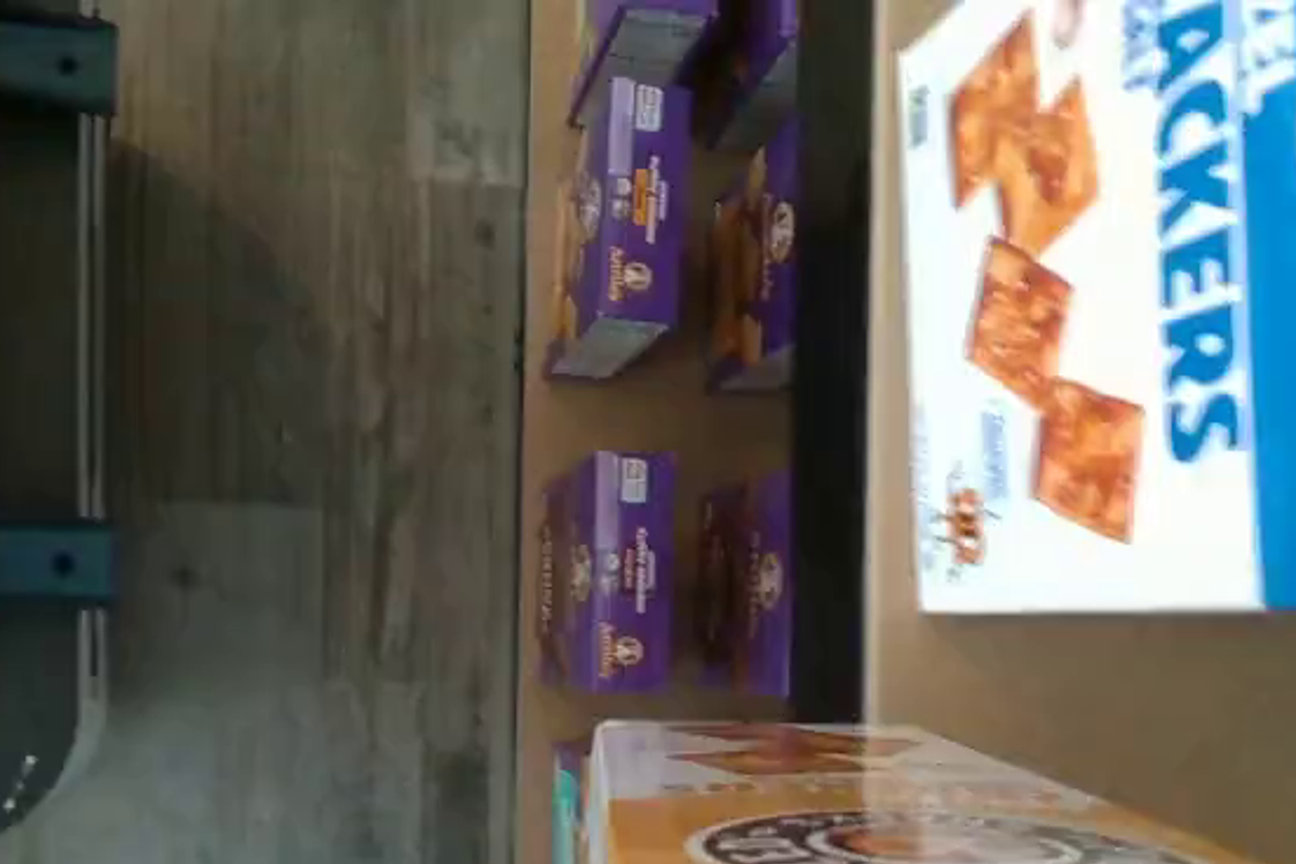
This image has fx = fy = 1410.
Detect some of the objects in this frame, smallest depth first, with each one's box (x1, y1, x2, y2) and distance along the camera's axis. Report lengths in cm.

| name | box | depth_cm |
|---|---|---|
| purple box | [538, 451, 676, 693] | 80.3 |
| purple box | [547, 77, 690, 378] | 81.3 |
| purple box | [695, 472, 791, 697] | 90.7 |
| purple box | [709, 120, 798, 392] | 92.0 |
| purple box | [700, 0, 801, 153] | 92.9 |

